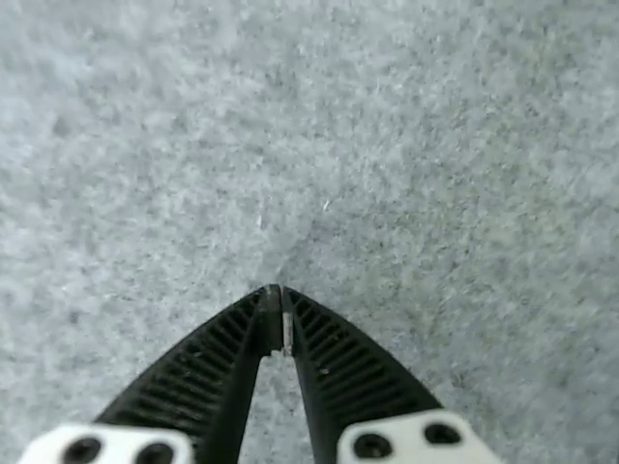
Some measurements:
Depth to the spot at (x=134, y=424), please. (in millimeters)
79 mm
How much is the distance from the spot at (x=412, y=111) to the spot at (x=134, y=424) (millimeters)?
108 mm
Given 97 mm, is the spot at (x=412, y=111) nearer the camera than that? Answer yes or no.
no
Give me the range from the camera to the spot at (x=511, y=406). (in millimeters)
148 mm
